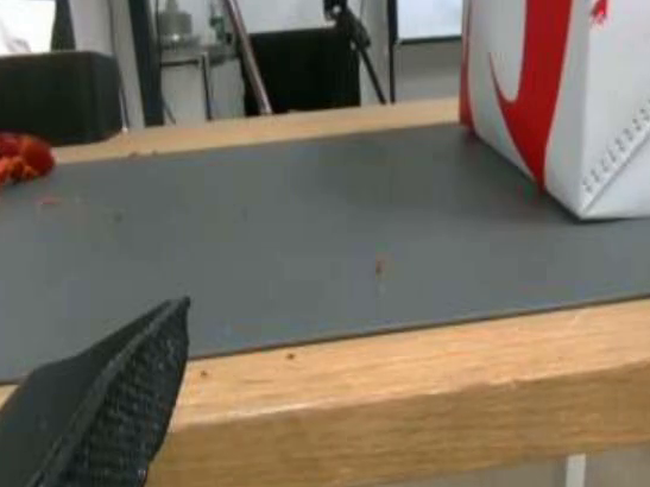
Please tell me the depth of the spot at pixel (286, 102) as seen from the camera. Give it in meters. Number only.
2.782

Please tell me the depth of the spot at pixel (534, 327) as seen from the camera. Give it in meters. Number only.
0.171

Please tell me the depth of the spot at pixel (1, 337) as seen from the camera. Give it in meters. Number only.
0.221

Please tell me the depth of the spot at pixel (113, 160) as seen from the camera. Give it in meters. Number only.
0.570

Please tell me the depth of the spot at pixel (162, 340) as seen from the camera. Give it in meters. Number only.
0.108

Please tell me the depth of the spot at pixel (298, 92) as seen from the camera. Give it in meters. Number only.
2.764

